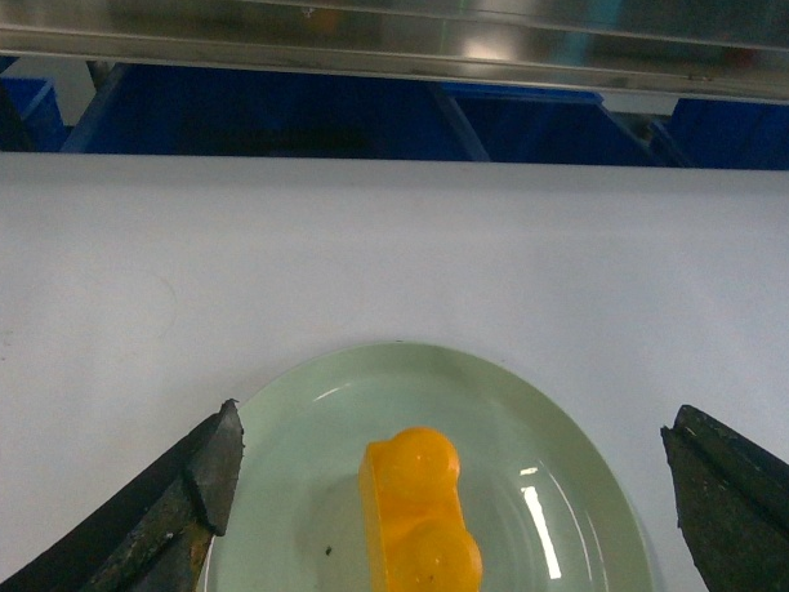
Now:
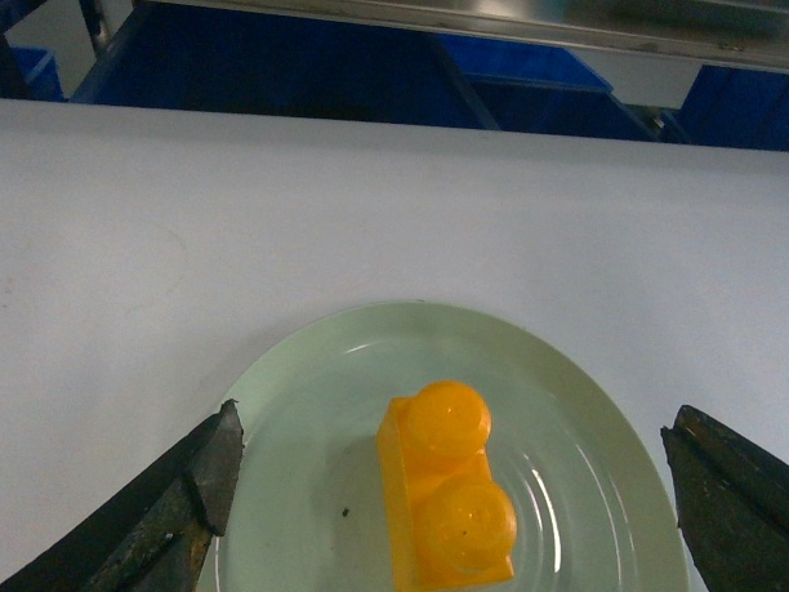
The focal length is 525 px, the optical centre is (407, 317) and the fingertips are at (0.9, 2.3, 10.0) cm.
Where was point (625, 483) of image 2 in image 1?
[600, 519]
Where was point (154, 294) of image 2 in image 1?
[145, 341]
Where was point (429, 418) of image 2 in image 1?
[401, 464]
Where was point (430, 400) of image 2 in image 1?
[402, 447]
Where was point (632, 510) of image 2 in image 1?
[607, 548]
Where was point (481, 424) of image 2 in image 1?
[450, 469]
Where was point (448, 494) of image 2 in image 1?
[417, 539]
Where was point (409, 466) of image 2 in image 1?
[384, 509]
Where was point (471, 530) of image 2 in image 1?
[437, 575]
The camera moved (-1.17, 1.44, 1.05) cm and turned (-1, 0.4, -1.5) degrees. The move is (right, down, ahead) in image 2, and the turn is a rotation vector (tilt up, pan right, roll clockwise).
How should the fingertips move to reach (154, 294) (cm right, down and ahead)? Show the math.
Match in image 1: (145, 341)
Lens distortion: small
Without the rotation = (145, 341) rotated by (1, -0.4, 1.5) degrees = (140, 325)
Disparity in y = 325 − 294 = 31 px
Pixels from centre = 325 − 317 = 8 px
Depth = (focal length × move down − pixels from centre × move ahead) ÷ disparity = (525 × 1.44 − 8 × 1.05) ÷ 31 = (756 − 8.4) ÷ 31 = 747.6 ÷ 31 = 24.1 cm
Right of the camera = (x − centre x) × depth ÷ focal length = (154 − 407) × 24.1 ÷ 525 = -11.6 cm
Down from the camera = (y − centre y) × depth ÷ focal length = (294 − 317) × 24.1 ÷ 525 = -1.1 cm
Offset = (right, down, depth) − fingertips = (-11.6, -1.1, 24.1) − (0.9, 2.3, 10.0) = (-12.5, -3.4, 14.1) cm
Is that point where the fingertips would close? no
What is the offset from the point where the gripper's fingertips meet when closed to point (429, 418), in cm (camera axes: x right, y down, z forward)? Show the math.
Match in image 1: (401, 464)
Lens distortion: small
Without the rotation = (401, 464) rotated by (1, -0.4, 1.5) degrees = (394, 454)
Disparity in y = 454 − 418 = 36 px
Pixels from centre = 454 − 317 = 137 px
Depth = (focal length × move down − pixels from centre × move ahead) ÷ disparity = (525 × 1.44 − 137 × 1.05) ÷ 36 = (756 − 143.85) ÷ 36 = 612.15 ÷ 36 = 17.0 cm
Right of the camera = (x − centre x) × depth ÷ focal length = (429 − 407) × 17.0 ÷ 525 = 0.7 cm
Down from the camera = (y − centre y) × depth ÷ focal length = (418 − 317) × 17.0 ÷ 525 = 3.3 cm
Offset = (right, down, depth) − fingertips = (0.7, 3.3, 17.0) − (0.9, 2.3, 10.0) = (-0.2, 1.0, 7.0) cm
Is that point where the fingertips would close? no
